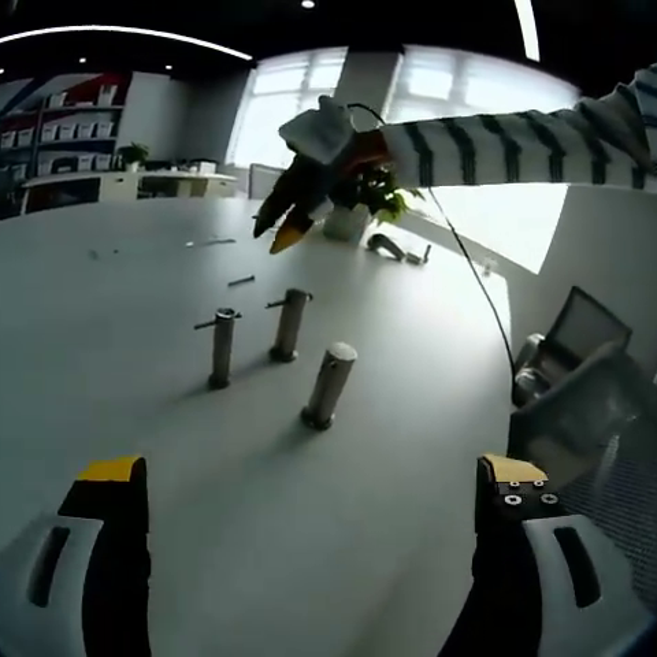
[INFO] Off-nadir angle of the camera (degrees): 62
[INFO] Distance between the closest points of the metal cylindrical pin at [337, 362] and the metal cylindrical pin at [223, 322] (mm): 61
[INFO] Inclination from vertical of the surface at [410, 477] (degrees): 90
